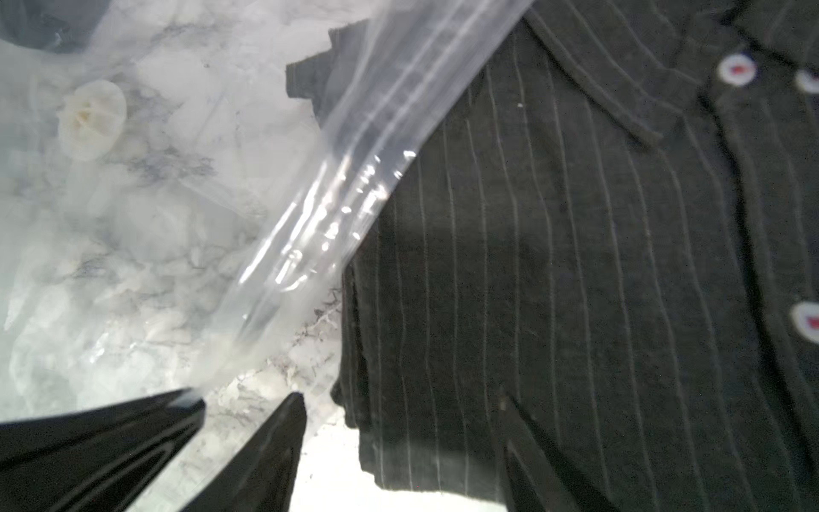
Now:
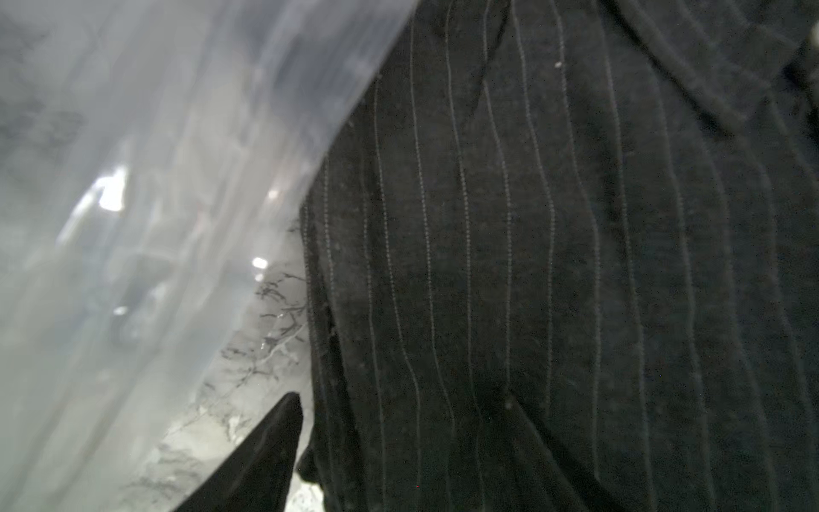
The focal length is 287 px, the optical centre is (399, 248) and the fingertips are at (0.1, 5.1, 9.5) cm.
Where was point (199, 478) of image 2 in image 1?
[265, 413]
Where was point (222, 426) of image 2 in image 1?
[282, 375]
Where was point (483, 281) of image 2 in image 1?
[466, 255]
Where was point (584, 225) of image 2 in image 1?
[539, 214]
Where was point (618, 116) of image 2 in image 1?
[562, 138]
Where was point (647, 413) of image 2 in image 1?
[591, 359]
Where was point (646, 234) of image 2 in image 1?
[585, 222]
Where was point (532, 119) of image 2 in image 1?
[500, 143]
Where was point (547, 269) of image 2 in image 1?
[514, 247]
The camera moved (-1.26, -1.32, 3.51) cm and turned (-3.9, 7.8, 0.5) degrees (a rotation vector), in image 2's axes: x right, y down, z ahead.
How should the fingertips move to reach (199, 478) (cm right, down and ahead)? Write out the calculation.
In image 1: (265, 413)
Lens distortion: small
Without the rotation = (265, 413) rotated by (3.9, -7.8, -0.5) degrees = (222, 401)
Parallax in y = 401 - 478 = -77 px
Pixels from centre = 401 - 248 = 153 px
Depth = (focal length * move down - pixels from centre * move ahead) / parallax = (287 * (-1.32) - 153 * 3.51) / (-77) = (-378.84 - 537.03) / (-77) = -915.87 / (-77) = 11.9 cm
Right of the camera: about -8.3 cm
Down from the camera: about 8.9 cm
From the fingertips = (right, down, depth) - fingertips = (-8.3, 8.9, 11.9) - (0.1, 5.1, 9.5) = (-8.4, 3.8, 2.4) cm
Between the fingers? no
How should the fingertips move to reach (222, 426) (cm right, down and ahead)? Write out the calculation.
In image 1: (282, 375)
Lens distortion: small
Without the rotation = (282, 375) rotated by (3.9, -7.8, -0.5) degrees = (239, 361)
Parallax in y = 361 - 426 = -65 px
Pixels from centre = 361 - 248 = 113 px
Depth = (focal length * move down - pixels from centre * move ahead) / parallax = (287 * (-1.32) - 113 * 3.51) / (-65) = (-378.84 - 396.63) / (-65) = -775.47 / (-65) = 11.9 cm
Right of the camera: about -7.3 cm
Down from the camera: about 6.9 cm
From the fingertips = (right, down, depth) - fingertips = (-7.3, 6.9, 11.9) - (0.1, 5.1, 9.5) = (-7.4, 1.8, 2.4) cm
Between the fingers? no
